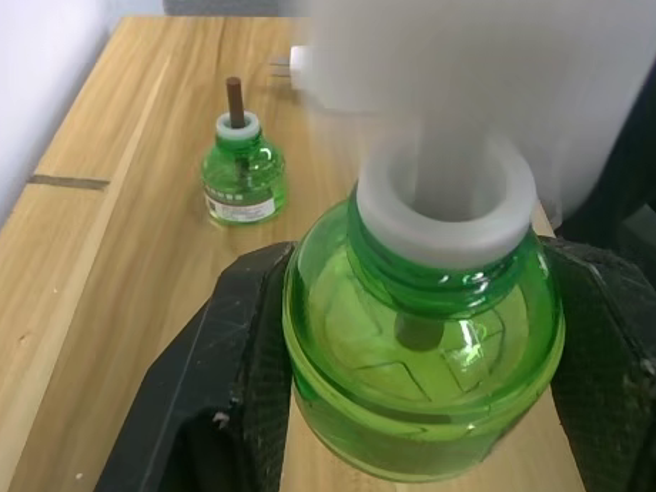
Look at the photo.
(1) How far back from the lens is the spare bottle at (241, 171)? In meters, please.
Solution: about 0.281m
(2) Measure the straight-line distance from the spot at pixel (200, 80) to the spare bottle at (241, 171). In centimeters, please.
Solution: about 14.9cm
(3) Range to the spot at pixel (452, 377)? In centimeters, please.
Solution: about 7.2cm
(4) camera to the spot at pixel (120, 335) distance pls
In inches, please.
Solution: about 9.6in
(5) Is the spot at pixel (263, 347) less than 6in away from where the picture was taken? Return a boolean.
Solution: true
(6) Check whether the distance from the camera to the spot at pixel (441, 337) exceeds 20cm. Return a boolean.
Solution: false
